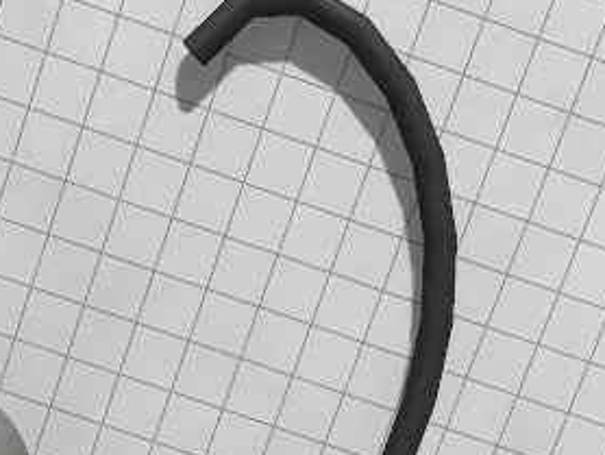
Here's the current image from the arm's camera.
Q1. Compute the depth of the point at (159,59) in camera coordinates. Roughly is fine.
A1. Roughly 7 in.

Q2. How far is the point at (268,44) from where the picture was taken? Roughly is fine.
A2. 7 in.

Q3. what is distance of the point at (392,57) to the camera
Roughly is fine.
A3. I'd estimate 7 in.

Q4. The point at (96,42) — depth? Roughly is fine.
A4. 7 in.

